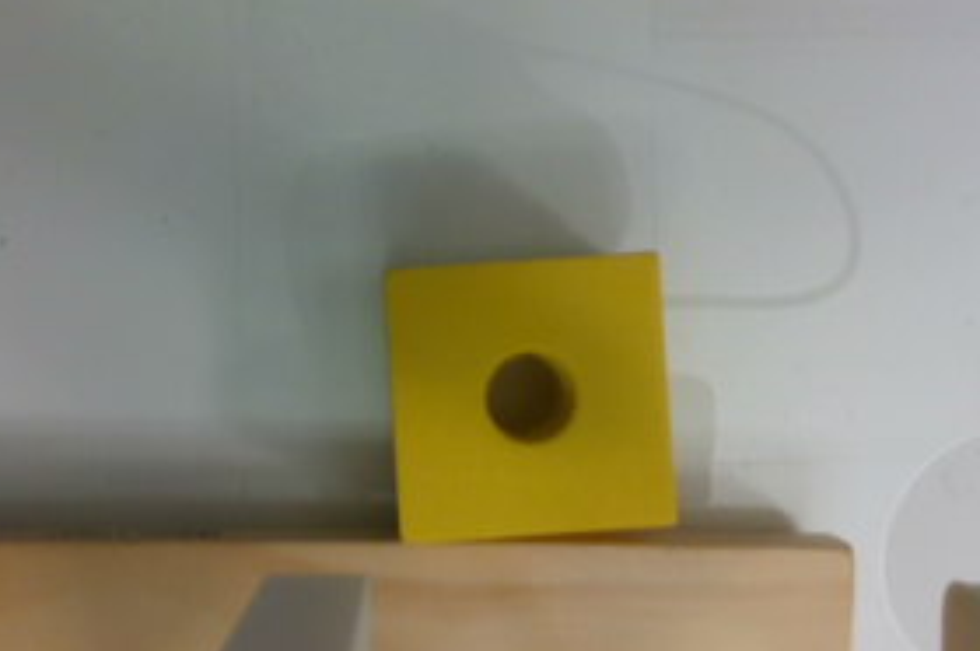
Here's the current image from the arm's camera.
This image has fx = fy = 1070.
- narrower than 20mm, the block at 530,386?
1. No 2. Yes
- 1
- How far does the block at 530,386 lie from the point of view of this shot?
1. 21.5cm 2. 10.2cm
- 1
